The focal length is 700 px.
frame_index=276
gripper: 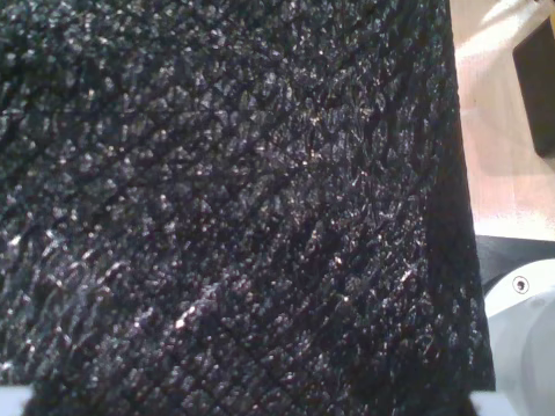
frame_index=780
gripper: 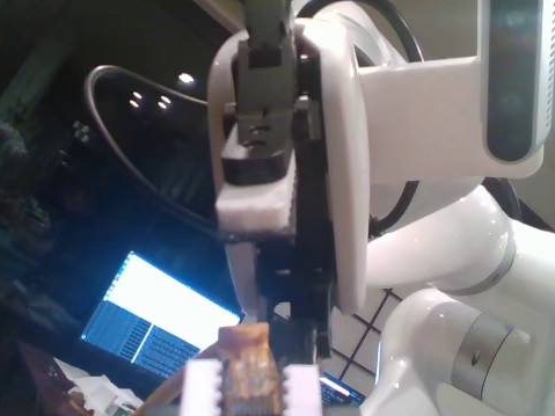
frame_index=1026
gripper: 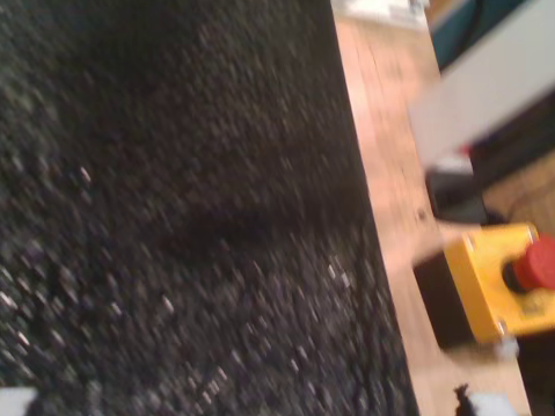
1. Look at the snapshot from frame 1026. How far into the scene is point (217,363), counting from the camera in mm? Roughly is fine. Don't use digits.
three hundred eight millimetres
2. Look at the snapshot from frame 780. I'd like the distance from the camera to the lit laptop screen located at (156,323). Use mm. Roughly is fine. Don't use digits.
two thousand three hundred six millimetres
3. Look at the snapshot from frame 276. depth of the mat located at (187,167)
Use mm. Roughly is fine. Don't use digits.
two hundred twenty-eight millimetres
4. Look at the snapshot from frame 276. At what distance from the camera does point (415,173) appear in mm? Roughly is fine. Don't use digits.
two hundred fifty-seven millimetres
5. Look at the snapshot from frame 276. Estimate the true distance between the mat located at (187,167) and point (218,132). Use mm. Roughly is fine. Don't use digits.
eighteen millimetres
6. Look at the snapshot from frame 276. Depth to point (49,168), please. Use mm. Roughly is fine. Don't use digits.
two hundred thirteen millimetres
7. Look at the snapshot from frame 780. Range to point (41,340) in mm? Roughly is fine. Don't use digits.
two thousand seven hundred forty millimetres
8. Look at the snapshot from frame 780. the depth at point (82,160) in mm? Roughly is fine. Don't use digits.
two thousand nine hundred fifty-four millimetres
